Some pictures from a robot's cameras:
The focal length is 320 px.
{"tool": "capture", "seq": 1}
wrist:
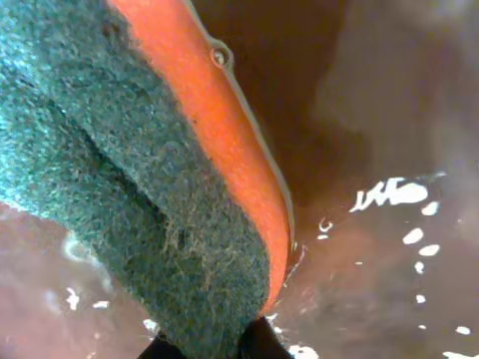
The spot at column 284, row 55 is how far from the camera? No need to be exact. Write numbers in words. seven centimetres
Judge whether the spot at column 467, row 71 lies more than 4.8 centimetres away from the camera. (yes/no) yes
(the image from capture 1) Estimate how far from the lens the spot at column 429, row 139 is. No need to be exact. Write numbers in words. seven centimetres
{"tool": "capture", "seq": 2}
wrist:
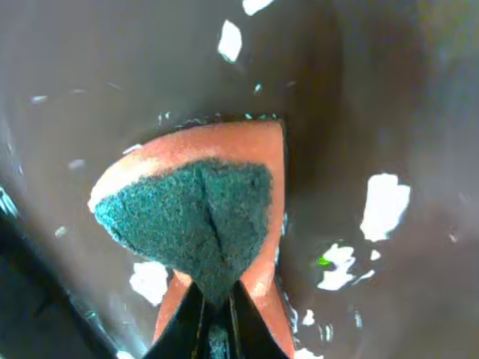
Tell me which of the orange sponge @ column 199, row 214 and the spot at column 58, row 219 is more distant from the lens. the spot at column 58, row 219
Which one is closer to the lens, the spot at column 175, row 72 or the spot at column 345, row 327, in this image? the spot at column 175, row 72
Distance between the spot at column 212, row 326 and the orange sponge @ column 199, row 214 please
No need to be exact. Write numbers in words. three centimetres
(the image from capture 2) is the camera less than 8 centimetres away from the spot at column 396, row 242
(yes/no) no
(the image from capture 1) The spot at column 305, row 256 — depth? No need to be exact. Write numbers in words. nine centimetres
